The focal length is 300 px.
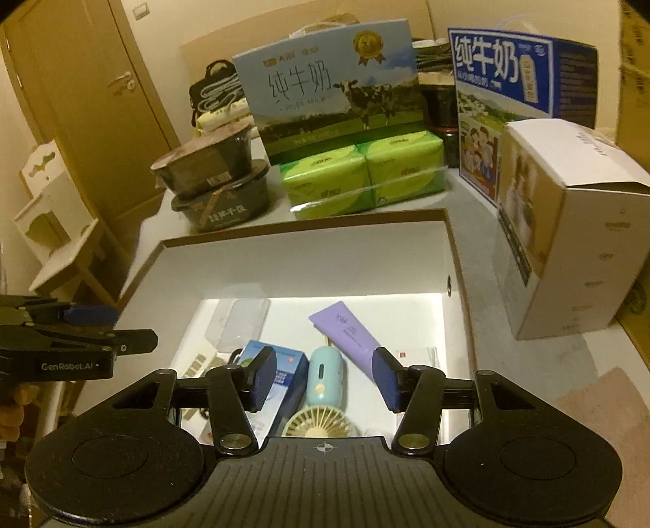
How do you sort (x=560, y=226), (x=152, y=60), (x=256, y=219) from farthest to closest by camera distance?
(x=152, y=60), (x=256, y=219), (x=560, y=226)

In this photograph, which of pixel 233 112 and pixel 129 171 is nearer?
pixel 233 112

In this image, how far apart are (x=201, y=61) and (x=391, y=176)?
4.483 ft

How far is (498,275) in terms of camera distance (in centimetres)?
32.5

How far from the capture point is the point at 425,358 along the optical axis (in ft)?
0.875

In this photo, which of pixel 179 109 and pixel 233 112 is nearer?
pixel 233 112

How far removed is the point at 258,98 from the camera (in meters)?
0.395

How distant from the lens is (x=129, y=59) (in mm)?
1036

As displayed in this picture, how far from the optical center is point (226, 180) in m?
0.512

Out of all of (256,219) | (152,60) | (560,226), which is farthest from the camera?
(152,60)

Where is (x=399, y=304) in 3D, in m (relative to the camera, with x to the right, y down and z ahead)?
(0.085, 0.027, 0.341)

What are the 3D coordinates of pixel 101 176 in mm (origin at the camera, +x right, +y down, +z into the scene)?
(-1394, -649, 1437)

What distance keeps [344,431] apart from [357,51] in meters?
0.483

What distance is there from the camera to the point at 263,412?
0.805ft

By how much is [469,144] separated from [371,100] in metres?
0.176

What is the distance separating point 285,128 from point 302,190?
4.27 inches

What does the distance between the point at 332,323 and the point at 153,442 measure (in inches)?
10.92

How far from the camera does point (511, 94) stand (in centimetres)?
27.1

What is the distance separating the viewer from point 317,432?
0.227m

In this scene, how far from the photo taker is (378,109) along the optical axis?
0.426 metres

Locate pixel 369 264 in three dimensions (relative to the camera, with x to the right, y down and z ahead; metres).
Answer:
(0.048, -0.018, 0.322)

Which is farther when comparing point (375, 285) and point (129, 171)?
point (129, 171)

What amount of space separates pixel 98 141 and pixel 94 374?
187.7 centimetres
